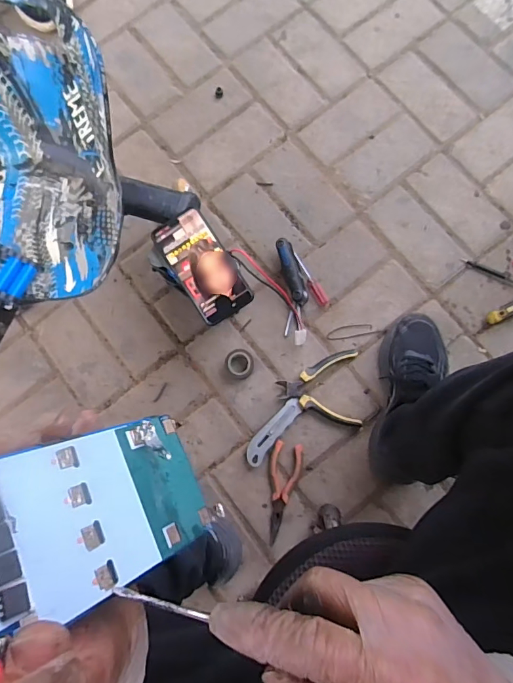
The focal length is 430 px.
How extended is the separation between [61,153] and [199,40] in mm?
396

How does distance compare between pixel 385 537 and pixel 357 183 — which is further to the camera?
pixel 357 183

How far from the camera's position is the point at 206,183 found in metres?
0.782

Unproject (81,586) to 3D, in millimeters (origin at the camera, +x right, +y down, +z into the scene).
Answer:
(-73, 102, 177)

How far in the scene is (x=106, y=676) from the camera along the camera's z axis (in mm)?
189

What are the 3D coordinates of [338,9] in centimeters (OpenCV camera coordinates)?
(15.7, -64.0, 81.9)

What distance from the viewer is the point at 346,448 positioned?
708 millimetres

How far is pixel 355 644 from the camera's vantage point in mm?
168

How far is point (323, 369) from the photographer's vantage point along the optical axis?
709 millimetres

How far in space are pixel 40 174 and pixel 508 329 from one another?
0.786m

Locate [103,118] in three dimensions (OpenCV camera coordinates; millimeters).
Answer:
(-195, -283, 540)

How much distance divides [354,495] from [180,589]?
1.035ft

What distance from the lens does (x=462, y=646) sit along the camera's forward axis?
18.6 centimetres

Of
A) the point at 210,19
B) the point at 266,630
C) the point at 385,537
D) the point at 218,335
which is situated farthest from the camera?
the point at 210,19

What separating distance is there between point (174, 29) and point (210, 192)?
348mm

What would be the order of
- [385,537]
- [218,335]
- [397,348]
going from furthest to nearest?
[218,335]
[397,348]
[385,537]

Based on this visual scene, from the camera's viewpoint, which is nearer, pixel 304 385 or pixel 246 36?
pixel 304 385

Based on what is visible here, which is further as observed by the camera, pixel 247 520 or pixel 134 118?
pixel 134 118

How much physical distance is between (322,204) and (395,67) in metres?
0.302

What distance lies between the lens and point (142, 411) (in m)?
0.731

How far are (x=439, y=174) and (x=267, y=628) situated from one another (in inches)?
31.14

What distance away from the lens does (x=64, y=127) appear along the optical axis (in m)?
0.611

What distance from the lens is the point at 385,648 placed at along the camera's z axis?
169 mm
